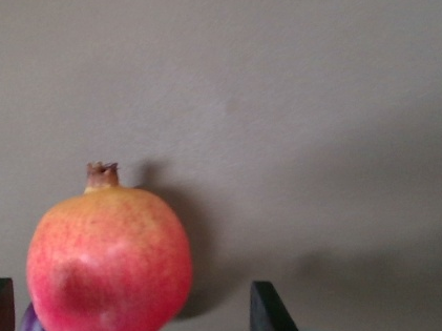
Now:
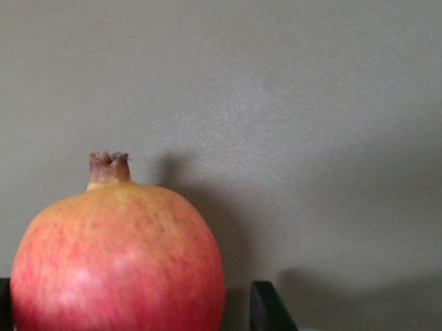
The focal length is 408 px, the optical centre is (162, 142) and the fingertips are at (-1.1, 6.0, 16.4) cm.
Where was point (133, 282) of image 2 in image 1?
[122, 264]
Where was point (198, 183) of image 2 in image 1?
[173, 185]
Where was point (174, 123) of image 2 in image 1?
[154, 137]
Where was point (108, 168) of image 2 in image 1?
[102, 176]
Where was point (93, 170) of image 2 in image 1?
[90, 177]
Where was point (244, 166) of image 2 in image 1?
[210, 173]
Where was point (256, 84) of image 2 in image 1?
[221, 109]
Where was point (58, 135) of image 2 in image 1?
[55, 141]
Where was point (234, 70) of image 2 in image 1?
[203, 97]
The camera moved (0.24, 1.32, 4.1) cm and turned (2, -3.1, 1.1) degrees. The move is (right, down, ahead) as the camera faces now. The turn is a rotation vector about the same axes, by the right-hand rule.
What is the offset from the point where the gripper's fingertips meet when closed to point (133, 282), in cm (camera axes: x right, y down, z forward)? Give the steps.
In image 1: (122, 264)
Lens distortion: small
Corrected for the turn = (122, 264) rotated by (-2, 3.1, -1.1) degrees = (146, 280)
Shift in x = 146 - 133 = 13 px
Pixels from centre = 146 - 162 = -16 px
Depth = (focal length * move right - pixels from centre * move ahead) / shift = (408 * 0.24 - (-16) * 4.1) / 13 = (97.92 - (-65.6)) / 13 = 163.52 / 13 = 12.6 cm
Right of the camera = (x - centre x) * depth / focal length = (133 - 162) * 12.6 / 408 = -0.9 cm
Down from the camera = (y - centre y) * depth / focal length = (282 - 142) * 12.6 / 408 = 4.3 cm
Offset = (right, down, depth) - fingertips = (-0.9, 4.3, 12.6) - (-1.1, 6.0, 16.4) = (0.2, -1.7, -3.8) cm
Between the fingers? no
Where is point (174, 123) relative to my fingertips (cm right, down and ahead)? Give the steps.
In image 1: (154, 137)
Lens distortion: small
Corrected for the turn = (154, 137) rotated by (-2, 3.1, -1.1) degrees = (176, 151)
Shift in y = 151 - 123 = 28 px
Pixels from centre = 151 - 142 = 9 px
Depth = (focal length * move down - pixels from centre * move ahead) / shift = (408 * 1.32 - 9 * 4.1) / 28 = (538.56 - 36.9) / 28 = 501.66 / 28 = 17.9 cm
Right of the camera = (x - centre x) * depth / focal length = (174 - 162) * 17.9 / 408 = 0.5 cm
Down from the camera = (y - centre y) * depth / focal length = (123 - 142) * 17.9 / 408 = -0.8 cm
Offset = (right, down, depth) - fingertips = (0.5, -0.8, 17.9) - (-1.1, 6.0, 16.4) = (1.6, -6.8, 1.5) cm
Between the fingers? no
